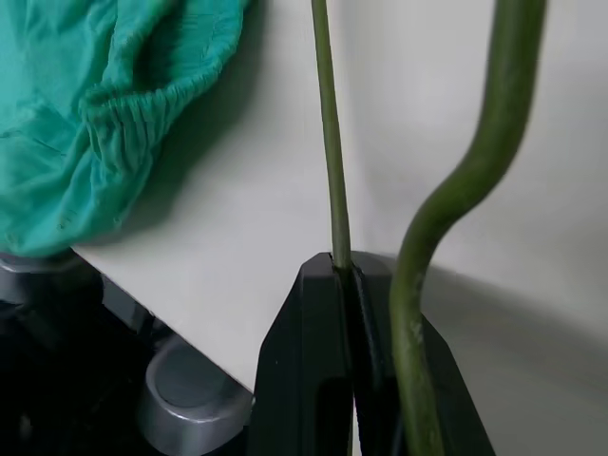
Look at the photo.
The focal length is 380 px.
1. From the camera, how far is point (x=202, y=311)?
0.131 m
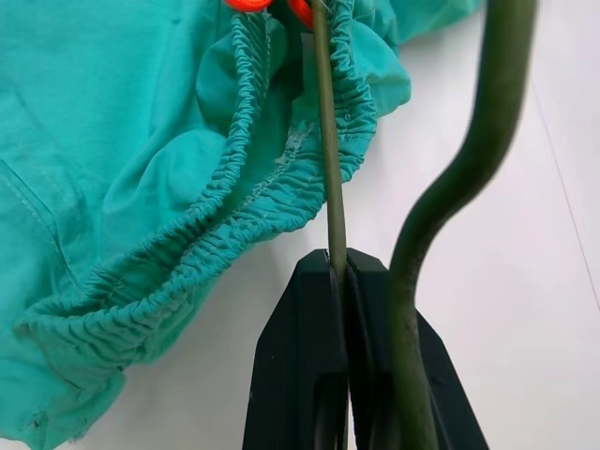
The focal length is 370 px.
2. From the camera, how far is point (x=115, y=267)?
0.094 m
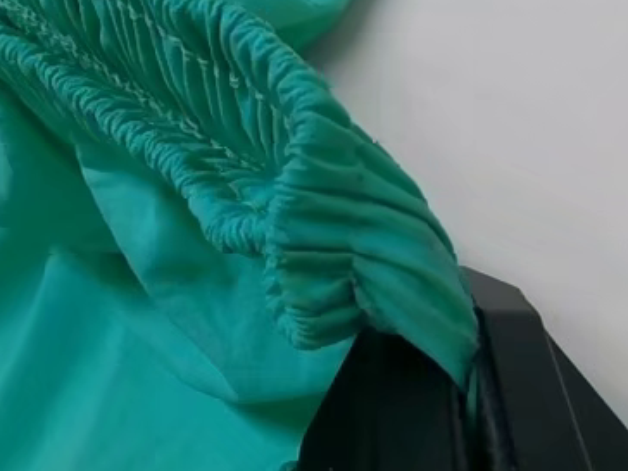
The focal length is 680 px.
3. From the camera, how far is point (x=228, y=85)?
0.083 m
